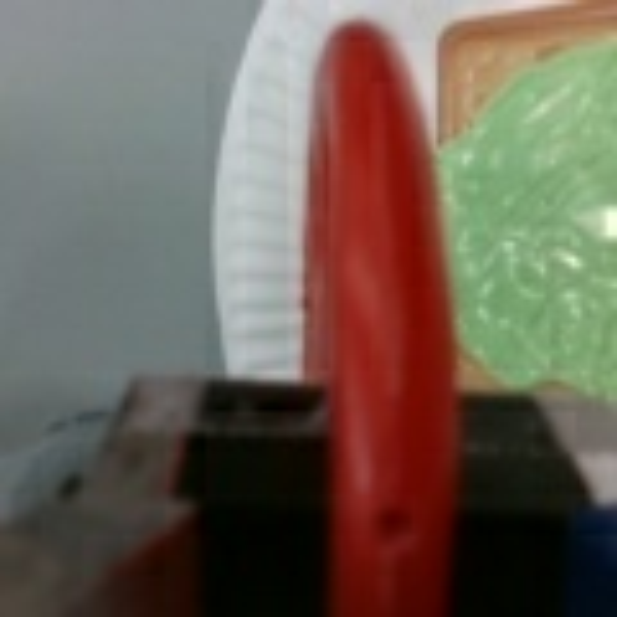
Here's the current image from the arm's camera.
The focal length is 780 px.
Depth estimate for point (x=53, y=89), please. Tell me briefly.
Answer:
It's 28.7 cm away.
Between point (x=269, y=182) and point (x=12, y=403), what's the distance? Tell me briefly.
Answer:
Approximately 19.3 cm.
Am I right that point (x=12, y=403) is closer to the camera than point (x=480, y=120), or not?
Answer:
no
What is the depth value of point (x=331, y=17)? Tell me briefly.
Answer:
About 18.8 cm.
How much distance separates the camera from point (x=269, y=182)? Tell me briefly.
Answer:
I'd say 21.1 cm.
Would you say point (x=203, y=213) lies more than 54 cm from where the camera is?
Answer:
no
